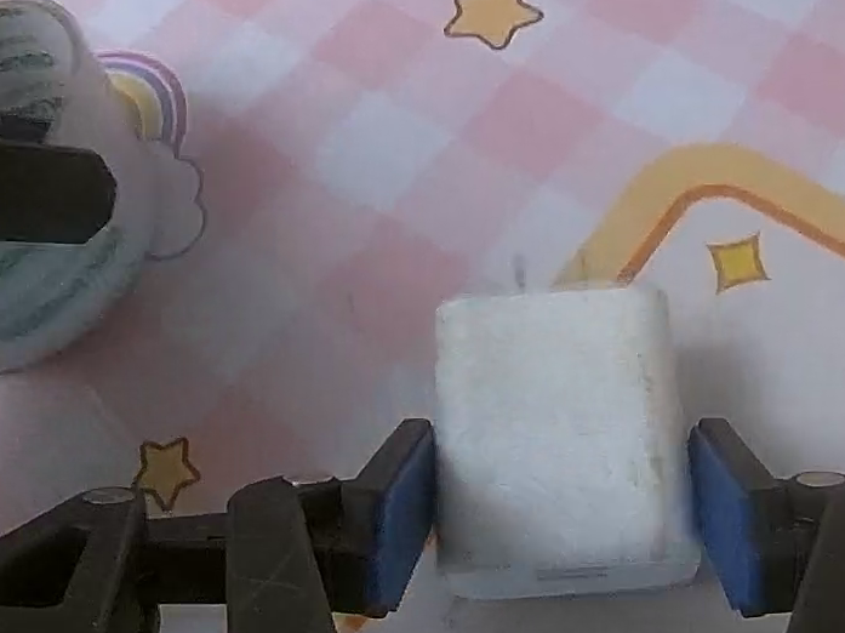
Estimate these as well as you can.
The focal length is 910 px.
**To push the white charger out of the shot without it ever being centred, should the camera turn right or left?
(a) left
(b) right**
a

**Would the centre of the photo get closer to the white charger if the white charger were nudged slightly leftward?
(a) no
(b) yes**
b

